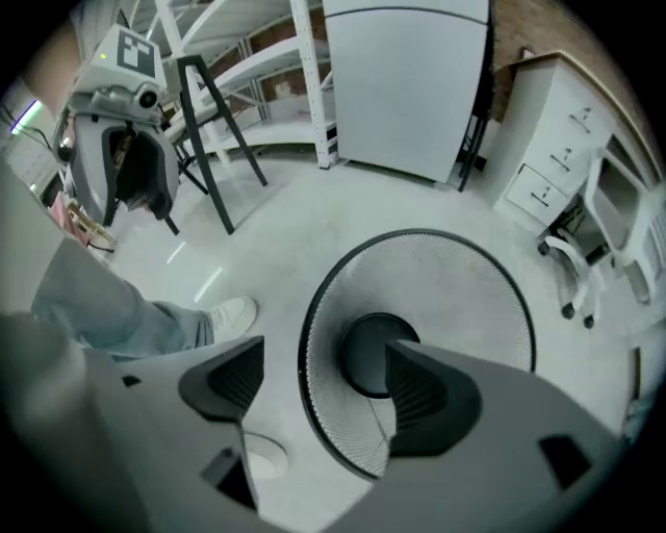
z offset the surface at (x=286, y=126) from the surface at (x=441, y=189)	18.5 cm.
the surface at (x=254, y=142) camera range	74.5 cm.
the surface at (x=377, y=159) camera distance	61.2 cm.
